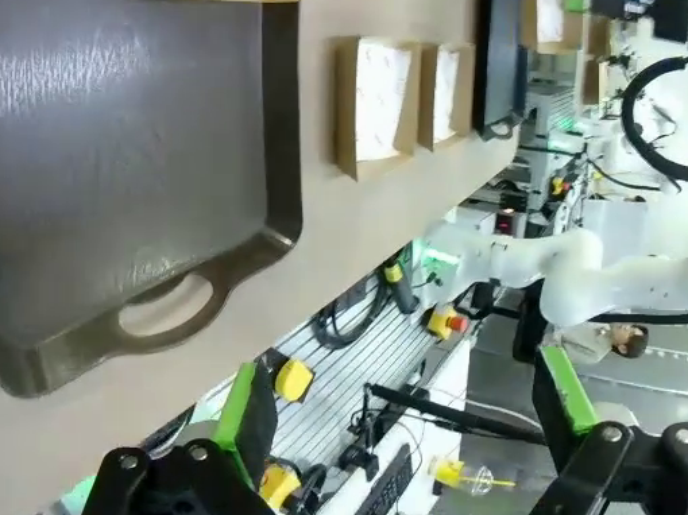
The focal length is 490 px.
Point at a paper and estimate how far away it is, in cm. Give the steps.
Location: (382, 66)
Edge pixels: (380, 159), (384, 44)
Apparent size = √((384 - 380)² + (159 - 44)²) = 115 px
Physical size ≈ 13.5 cm
Distance from the camera = focal length × physical size / apparent size = 490 × 13.5 / 115 = 57.5 cm
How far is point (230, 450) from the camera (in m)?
0.091
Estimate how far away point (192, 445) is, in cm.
8.8
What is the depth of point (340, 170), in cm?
51.5
